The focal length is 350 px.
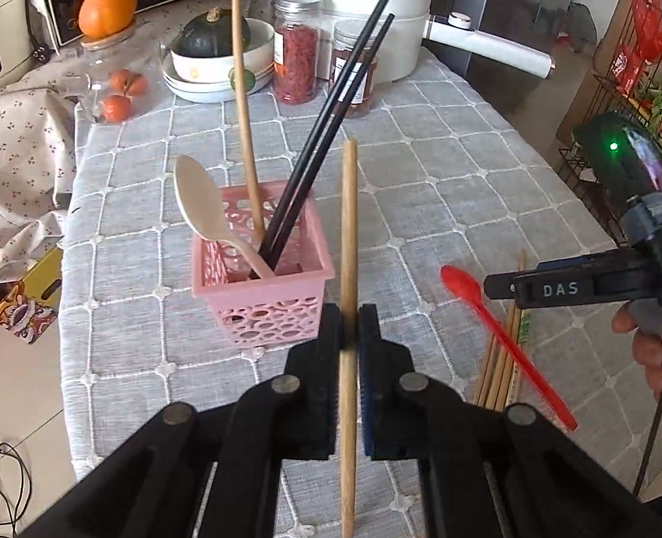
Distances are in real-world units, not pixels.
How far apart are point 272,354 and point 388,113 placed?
0.337 m

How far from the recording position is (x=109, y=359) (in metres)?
0.239

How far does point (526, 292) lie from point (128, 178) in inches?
15.31

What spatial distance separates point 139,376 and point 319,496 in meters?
0.158

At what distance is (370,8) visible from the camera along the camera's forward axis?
336mm

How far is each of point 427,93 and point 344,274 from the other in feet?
1.428

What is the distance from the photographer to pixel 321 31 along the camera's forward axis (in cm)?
36.9

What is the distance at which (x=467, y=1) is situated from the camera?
1.493ft

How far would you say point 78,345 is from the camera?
24.0 centimetres

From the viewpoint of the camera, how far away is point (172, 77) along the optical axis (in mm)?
377

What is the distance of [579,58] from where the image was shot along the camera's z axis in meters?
1.570

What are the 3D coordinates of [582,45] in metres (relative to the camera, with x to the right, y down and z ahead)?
(1.771, -1.514, 1.602)

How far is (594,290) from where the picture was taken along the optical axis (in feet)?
0.448

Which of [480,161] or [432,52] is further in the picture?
[432,52]

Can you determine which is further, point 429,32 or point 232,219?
point 429,32

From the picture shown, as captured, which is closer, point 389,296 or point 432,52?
point 389,296

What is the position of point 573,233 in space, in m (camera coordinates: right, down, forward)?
(0.277, -0.033, 0.331)

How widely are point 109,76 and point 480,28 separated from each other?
2.028ft

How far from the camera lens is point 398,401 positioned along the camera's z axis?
0.075 meters

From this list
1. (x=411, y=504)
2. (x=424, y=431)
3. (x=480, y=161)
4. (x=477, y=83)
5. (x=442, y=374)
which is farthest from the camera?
(x=477, y=83)

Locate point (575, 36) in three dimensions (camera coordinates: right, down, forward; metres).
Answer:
(1.697, -1.560, 1.577)

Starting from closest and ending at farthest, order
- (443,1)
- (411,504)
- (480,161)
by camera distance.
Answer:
(411,504) → (480,161) → (443,1)

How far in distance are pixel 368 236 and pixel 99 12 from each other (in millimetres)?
410
